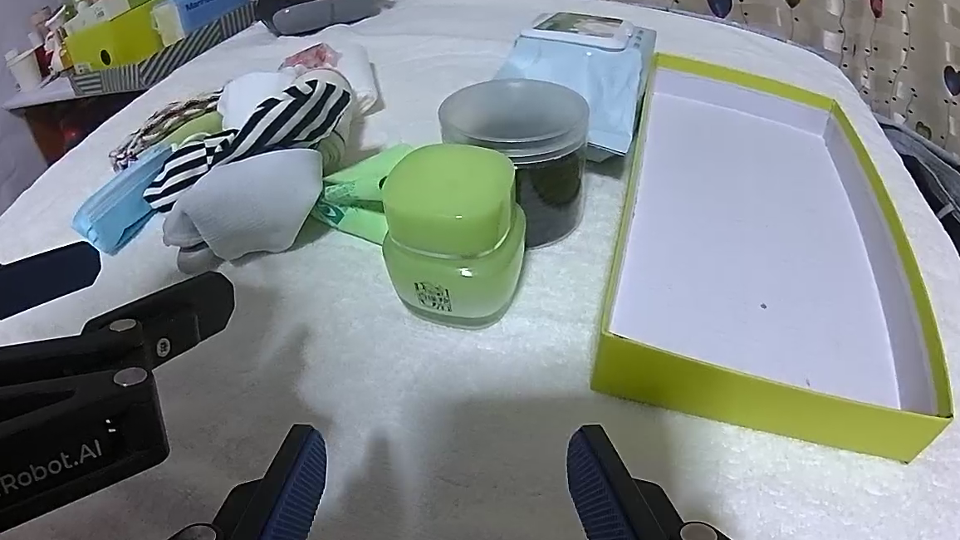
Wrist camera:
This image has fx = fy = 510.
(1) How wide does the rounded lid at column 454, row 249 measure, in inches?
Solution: Around 2 in across.
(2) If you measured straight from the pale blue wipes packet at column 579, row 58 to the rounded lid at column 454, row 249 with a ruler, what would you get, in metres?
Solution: Roughly 0.15 m in a straight line.
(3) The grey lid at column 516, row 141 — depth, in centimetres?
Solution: Maybe 20 cm.
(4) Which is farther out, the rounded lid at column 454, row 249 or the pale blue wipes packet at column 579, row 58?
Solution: The farther one is the pale blue wipes packet.
